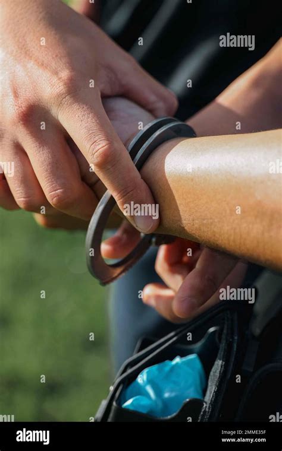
Distance of the blue latex glove at pixel x=166, y=386 relative to the metal handcuff cuff at pixel x=108, y=202? Measure in cm. Number only.
=> 10.7
Can you tell how far the metal handcuff cuff is from the camera? Measure in cm. Number only.
=> 48.2
From the camera's point of view, which is nearer: the blue latex glove or point x=250, y=124?
=> blue latex glove
